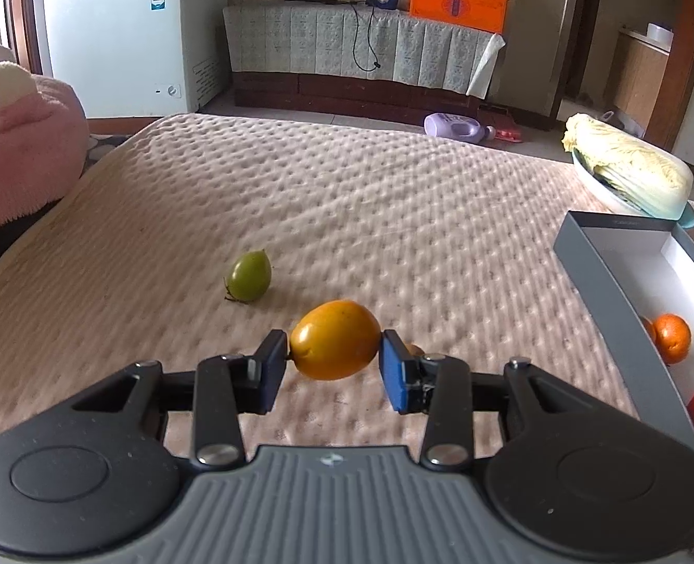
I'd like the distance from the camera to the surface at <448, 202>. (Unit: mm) I'd estimate 360 millimeters.
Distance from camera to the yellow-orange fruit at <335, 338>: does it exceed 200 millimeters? No
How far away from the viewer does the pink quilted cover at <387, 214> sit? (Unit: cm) About 33.7 centimeters from the camera.
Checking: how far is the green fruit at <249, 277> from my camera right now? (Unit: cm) Roughly 24.1 centimeters from the viewpoint.
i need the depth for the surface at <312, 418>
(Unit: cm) 19.9 centimeters or so.
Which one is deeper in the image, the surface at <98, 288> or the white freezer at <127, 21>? The white freezer at <127, 21> is further away.
